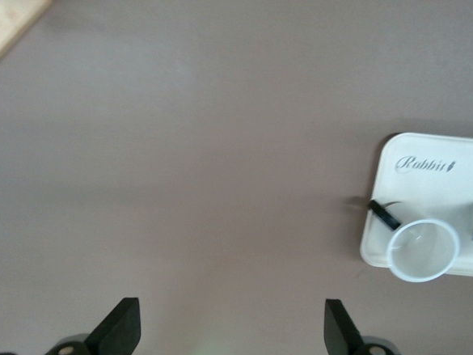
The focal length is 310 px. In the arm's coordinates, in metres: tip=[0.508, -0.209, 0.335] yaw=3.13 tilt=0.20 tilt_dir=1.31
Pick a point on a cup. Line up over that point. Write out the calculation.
Cup: at (422, 248)
Going straight down, the gripper lands at: (255, 175)
Error right in the image ≈ 0.264 m
Error up in the image ≈ -0.118 m
Image right, in the arm's axes = (cos(yaw), sin(yaw)) = (cos(3.13), sin(3.13)) = (-1.000, 0.012)
Image up, in the arm's axes = (-sin(yaw), cos(yaw)) = (-0.012, -1.000)
Move = error right * image right + error up * image up = 0.264 * (-1.000, 0.012) + (-0.118) * (-0.012, -1.000) = (-0.263, 0.121) m
New position = tip + move = (0.508, -0.209) + (-0.263, 0.121) = (0.245, -0.088) m
Distance to move = sqrt((-0.263)^2 + 0.121^2) = 0.289 m
Lined up already (within 0.02 m)? 0.289 >= 0.02, so no
